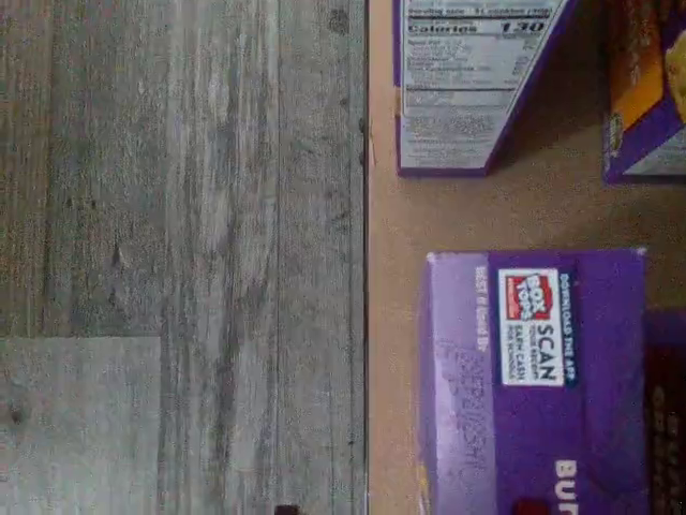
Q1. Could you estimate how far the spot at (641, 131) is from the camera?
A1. 11.2 in

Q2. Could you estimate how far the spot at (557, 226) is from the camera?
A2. 13.4 in

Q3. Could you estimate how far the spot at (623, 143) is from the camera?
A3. 12.1 in

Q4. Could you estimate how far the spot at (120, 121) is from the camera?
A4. 17.2 in

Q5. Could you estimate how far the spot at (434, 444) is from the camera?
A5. 5.6 in

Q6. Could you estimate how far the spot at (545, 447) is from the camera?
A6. 5.3 in

